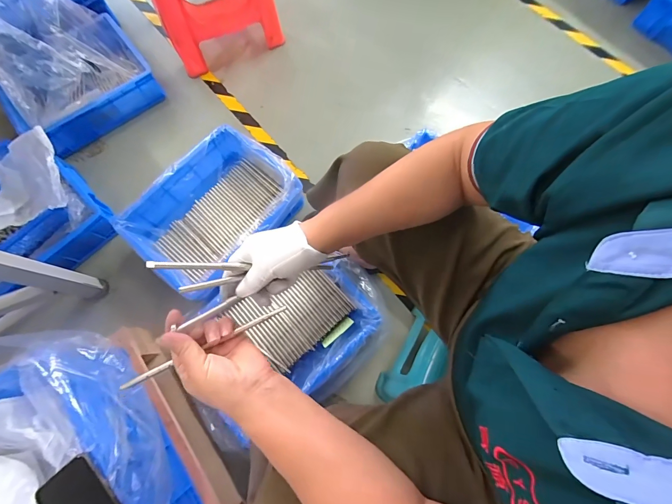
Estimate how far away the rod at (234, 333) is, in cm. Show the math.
Opposite edges: (119, 389), (285, 305)
Physical size ≈ 21.8 cm
Apparent size = √((285 − 119)² + (389 − 305)²) = 186 px
Focal length ≈ 320 px
Depth = focal length × physical size / apparent size = 320 × 21.8 / 186 = 37.5 cm
